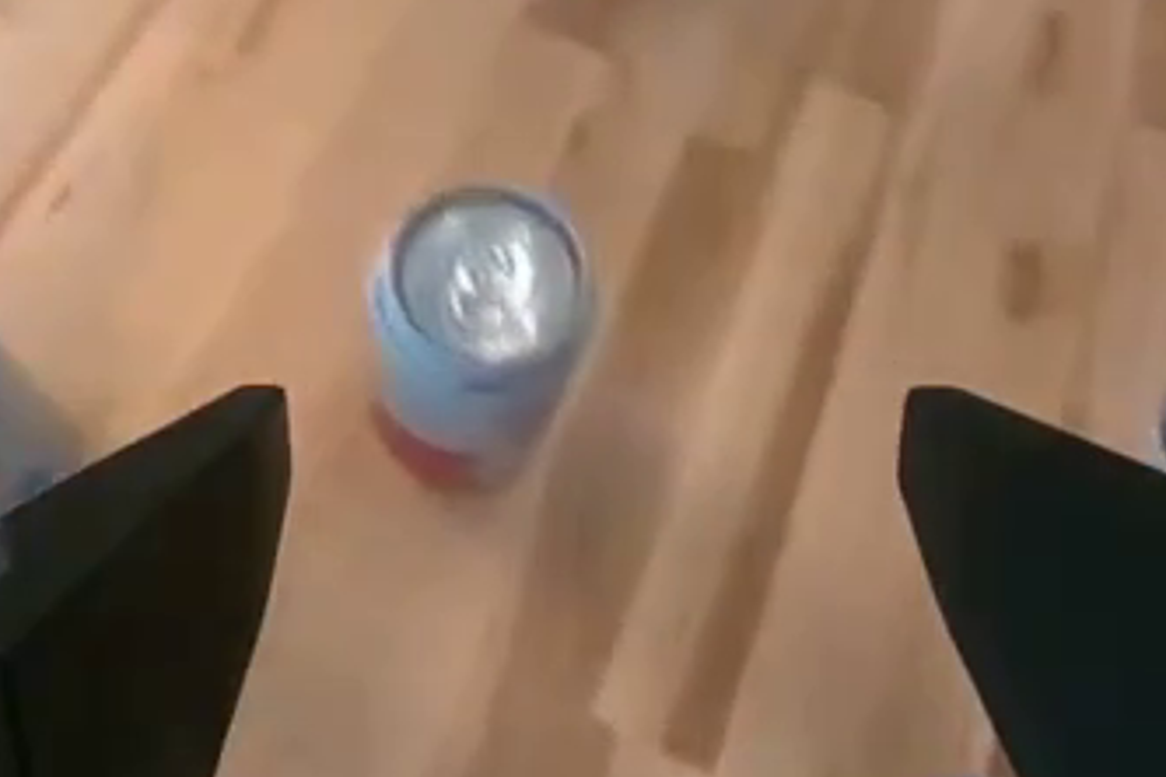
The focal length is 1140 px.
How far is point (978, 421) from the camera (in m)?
0.095
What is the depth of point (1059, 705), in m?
0.082
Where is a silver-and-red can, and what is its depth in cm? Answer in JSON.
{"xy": [477, 323], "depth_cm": 30.1}
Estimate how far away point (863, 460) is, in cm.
42.6
